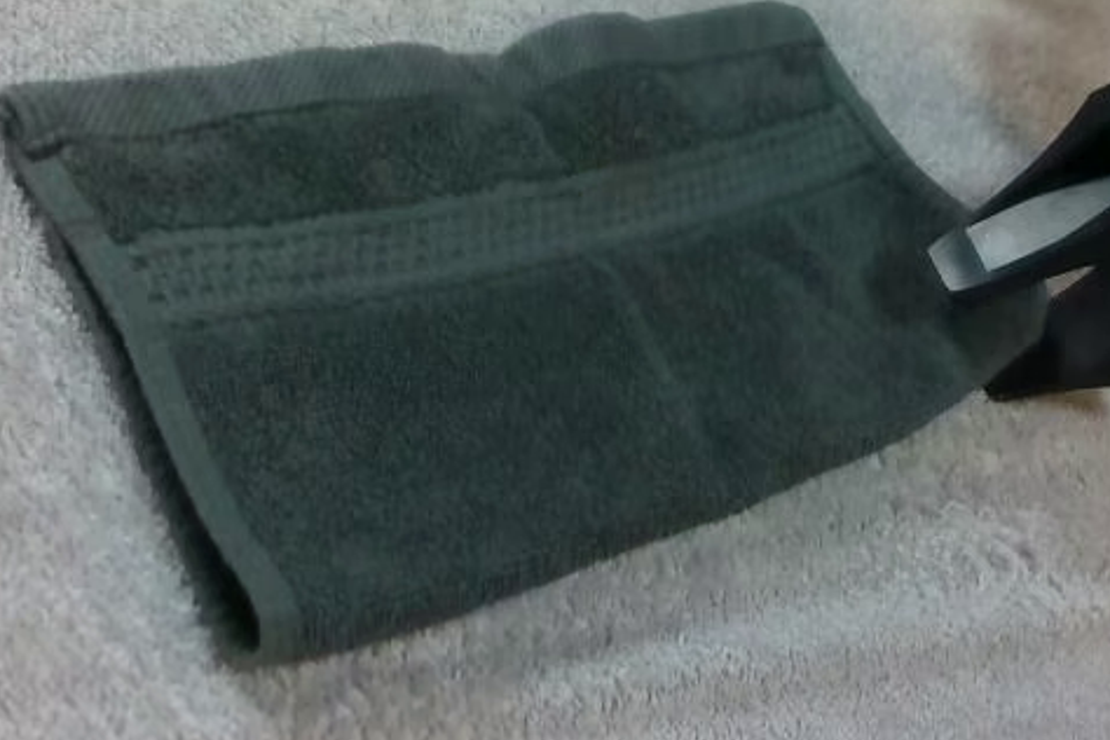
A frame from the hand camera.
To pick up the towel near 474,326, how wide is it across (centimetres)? 13.6
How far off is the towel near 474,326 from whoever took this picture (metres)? 0.343
